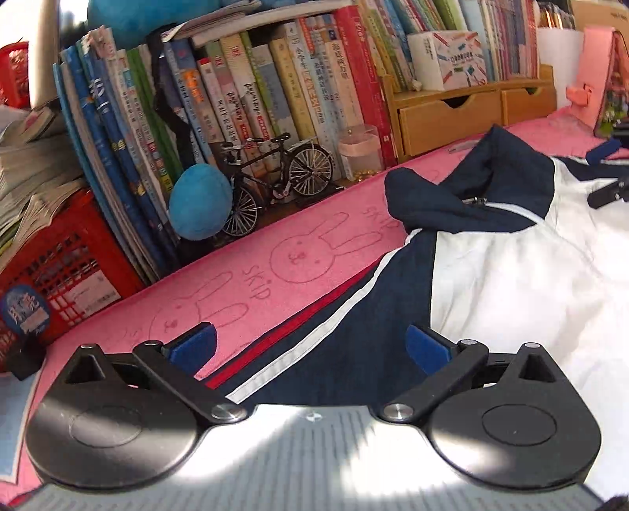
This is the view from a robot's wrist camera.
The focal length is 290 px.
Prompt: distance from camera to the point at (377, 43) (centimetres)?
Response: About 34.6 centimetres.

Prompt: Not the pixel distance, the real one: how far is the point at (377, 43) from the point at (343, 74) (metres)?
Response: About 0.104 metres.

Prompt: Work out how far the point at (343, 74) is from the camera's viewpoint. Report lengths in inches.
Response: About 12.7 inches.

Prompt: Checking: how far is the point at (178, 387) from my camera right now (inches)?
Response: About 2.6 inches.

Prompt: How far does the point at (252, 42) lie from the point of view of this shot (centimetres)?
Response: About 28.5 centimetres.

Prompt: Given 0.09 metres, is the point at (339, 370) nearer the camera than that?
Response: No.

